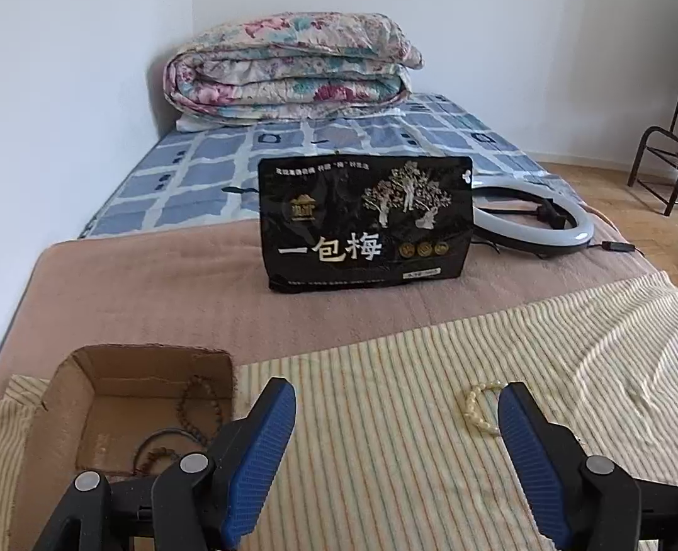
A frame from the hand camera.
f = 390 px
Prompt: Which is nearer in depth, the spot at pixel (539, 374) or the spot at pixel (359, 463)?
A. the spot at pixel (359, 463)
B. the spot at pixel (539, 374)
Response: A

Prompt: Which is nearer in depth, the spot at pixel (552, 334) or the box near (141, 395)?
A. the box near (141, 395)
B. the spot at pixel (552, 334)
Response: A

Prompt: Which is nearer in depth, the spot at pixel (343, 116) or the spot at pixel (202, 374)?
A. the spot at pixel (343, 116)
B. the spot at pixel (202, 374)
Response: B

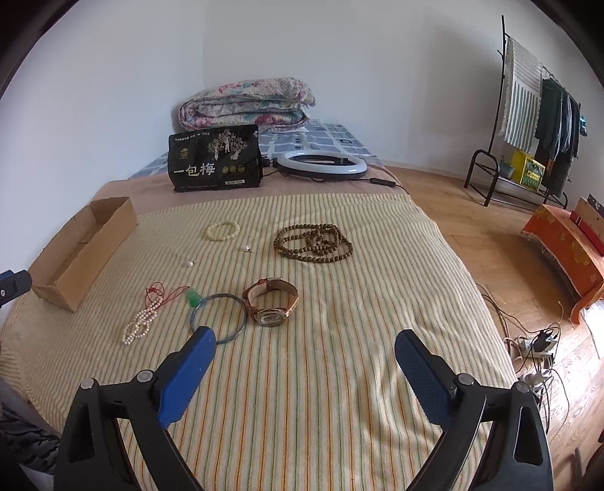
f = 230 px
Prompt: Which is nearer in depth, the yellow striped bedspread near (340, 378) or the small green pendant near (193, 297)?
A. the yellow striped bedspread
B. the small green pendant
Response: A

Prompt: Which is nearer in depth, the spot at pixel (242, 95) or the spot at pixel (236, 300)?
A. the spot at pixel (236, 300)
B. the spot at pixel (242, 95)
Response: A

Prompt: Which is nearer in depth, the spot at pixel (259, 288) or the spot at pixel (342, 129)?
A. the spot at pixel (259, 288)
B. the spot at pixel (342, 129)
Response: A

